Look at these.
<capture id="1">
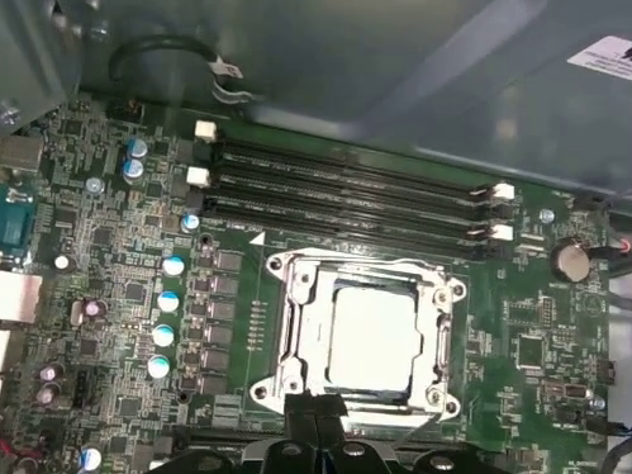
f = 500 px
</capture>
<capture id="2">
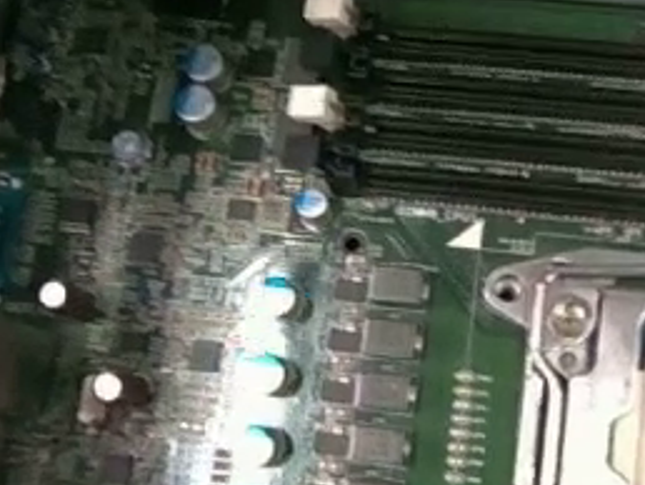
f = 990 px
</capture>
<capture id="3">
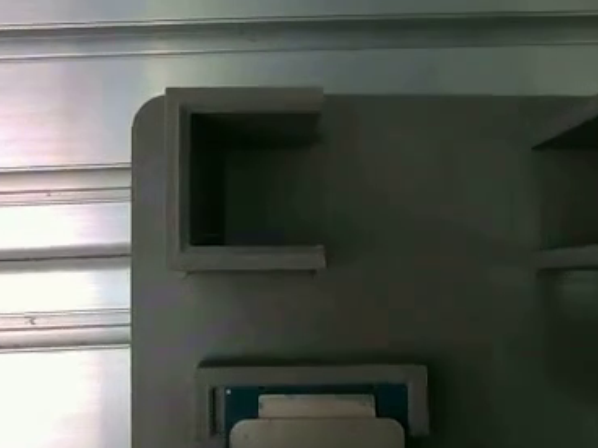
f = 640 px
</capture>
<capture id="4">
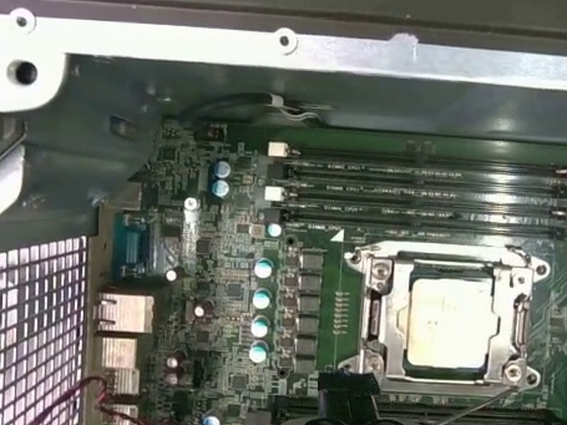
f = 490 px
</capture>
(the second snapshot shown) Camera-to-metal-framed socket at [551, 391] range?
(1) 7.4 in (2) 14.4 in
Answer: (1)
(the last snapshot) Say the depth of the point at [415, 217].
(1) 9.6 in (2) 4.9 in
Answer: (1)
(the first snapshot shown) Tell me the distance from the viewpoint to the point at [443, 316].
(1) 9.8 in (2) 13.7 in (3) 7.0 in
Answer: (1)
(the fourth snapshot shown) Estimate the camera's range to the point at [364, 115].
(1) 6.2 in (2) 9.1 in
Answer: (2)
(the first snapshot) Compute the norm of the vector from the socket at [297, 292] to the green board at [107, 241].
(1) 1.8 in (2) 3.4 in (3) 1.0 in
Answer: (2)
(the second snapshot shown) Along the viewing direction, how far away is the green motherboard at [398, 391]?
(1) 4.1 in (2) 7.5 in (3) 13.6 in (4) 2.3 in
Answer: (2)
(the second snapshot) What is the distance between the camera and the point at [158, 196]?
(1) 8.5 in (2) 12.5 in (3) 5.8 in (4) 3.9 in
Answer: (1)
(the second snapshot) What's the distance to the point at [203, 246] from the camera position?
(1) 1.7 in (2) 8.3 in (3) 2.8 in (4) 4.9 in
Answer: (2)
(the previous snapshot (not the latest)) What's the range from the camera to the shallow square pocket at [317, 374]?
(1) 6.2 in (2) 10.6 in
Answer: (1)
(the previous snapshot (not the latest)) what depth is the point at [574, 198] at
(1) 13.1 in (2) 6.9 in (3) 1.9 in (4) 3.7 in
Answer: (2)
